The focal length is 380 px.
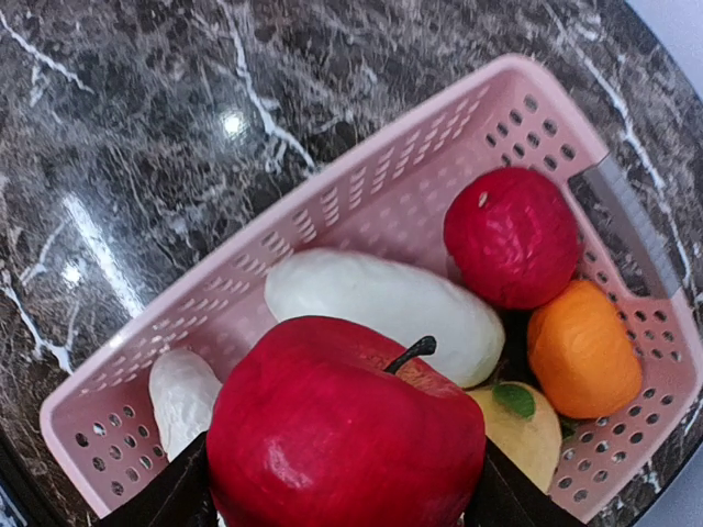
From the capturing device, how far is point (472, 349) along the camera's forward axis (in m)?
0.17

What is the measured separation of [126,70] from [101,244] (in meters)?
0.13

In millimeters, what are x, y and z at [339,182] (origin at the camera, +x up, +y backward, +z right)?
(32, -146, -1)

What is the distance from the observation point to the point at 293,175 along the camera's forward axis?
0.22 meters

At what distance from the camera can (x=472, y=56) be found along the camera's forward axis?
0.23m

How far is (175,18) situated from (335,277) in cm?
23.9

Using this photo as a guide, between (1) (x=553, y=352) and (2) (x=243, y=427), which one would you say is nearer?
(2) (x=243, y=427)

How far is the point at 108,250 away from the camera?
0.22 m

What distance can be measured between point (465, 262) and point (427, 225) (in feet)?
0.16

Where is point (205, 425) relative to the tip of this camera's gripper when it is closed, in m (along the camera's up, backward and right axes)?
(-0.026, -0.069, -0.066)

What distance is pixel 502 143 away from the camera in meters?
0.19

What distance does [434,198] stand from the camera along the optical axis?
0.716 feet

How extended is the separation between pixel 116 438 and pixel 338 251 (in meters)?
0.16

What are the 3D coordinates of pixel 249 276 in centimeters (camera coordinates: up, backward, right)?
(-0.6, -17.7, -4.4)

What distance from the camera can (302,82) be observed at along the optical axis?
22.5 centimetres

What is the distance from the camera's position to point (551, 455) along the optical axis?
0.465 ft

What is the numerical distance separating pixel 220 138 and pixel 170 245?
0.07 meters

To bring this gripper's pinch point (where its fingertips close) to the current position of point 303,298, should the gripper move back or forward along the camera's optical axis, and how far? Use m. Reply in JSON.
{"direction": "forward", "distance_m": 0.076}

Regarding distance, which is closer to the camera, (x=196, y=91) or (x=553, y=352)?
(x=553, y=352)

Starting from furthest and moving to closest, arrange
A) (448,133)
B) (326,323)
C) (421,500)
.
(448,133)
(326,323)
(421,500)

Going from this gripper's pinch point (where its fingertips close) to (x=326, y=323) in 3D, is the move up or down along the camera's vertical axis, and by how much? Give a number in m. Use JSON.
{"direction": "up", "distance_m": 0.037}

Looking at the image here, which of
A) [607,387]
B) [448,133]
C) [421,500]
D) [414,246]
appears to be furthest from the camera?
[414,246]

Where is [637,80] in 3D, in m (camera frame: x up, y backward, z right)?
(0.162, -0.233, 0.262)

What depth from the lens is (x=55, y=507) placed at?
20.2 centimetres

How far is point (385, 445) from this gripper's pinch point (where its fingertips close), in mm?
35

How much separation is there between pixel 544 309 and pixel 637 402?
9.3cm

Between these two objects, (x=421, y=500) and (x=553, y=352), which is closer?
(x=421, y=500)
